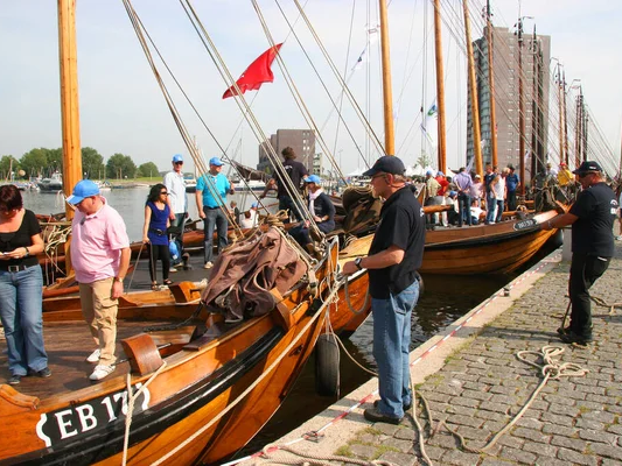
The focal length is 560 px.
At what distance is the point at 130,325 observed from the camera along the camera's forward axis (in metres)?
5.69

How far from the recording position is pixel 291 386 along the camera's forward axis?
5362mm

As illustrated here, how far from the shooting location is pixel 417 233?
12.6 ft

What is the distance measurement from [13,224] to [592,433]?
4.37 metres

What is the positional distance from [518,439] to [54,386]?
3.21 metres

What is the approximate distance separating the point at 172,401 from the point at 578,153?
43.3 meters

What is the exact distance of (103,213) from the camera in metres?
4.36

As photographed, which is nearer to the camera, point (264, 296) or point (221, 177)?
point (264, 296)

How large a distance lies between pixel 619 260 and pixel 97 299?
11.3 metres

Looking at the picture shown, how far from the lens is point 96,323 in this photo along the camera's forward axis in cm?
433

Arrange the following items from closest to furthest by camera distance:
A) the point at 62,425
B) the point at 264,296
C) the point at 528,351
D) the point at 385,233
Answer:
the point at 62,425, the point at 385,233, the point at 264,296, the point at 528,351

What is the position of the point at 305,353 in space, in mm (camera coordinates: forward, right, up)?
(5457, -57, -1171)

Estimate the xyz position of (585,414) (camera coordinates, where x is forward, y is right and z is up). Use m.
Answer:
(4.05, 1.97, -1.30)

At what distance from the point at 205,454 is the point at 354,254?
12.0 feet

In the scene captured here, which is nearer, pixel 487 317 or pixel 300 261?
pixel 300 261

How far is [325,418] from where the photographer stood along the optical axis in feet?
13.4

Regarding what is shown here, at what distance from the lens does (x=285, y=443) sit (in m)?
3.69

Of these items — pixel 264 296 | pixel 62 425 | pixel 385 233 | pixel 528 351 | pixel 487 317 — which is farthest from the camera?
pixel 487 317

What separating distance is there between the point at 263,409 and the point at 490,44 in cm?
2185

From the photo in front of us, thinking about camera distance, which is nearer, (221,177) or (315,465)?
(315,465)

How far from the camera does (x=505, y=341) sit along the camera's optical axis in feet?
19.4

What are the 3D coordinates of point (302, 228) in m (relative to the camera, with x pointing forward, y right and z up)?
(8.59, -0.13, 0.06)

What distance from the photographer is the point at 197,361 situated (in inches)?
151
